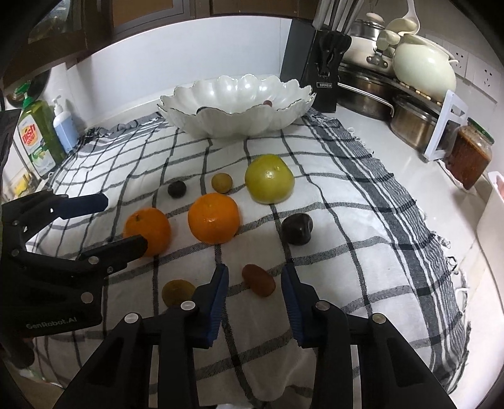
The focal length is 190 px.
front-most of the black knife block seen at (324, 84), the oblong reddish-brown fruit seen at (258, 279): The oblong reddish-brown fruit.
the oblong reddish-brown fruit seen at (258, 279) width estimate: 19 millimetres.
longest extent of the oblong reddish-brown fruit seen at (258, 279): 29 millimetres.
